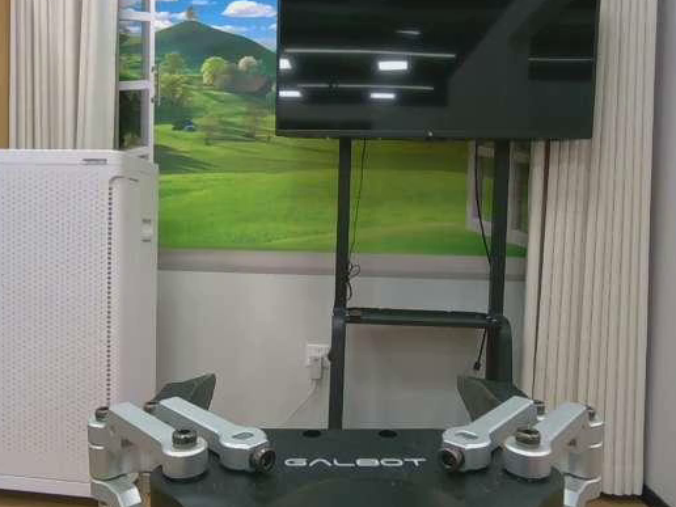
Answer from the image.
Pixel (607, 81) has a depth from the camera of 164cm.
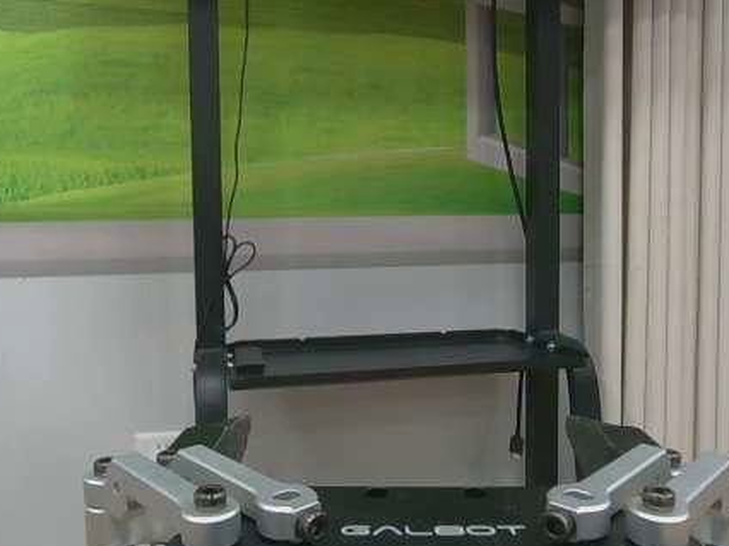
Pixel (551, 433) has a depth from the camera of 106cm.
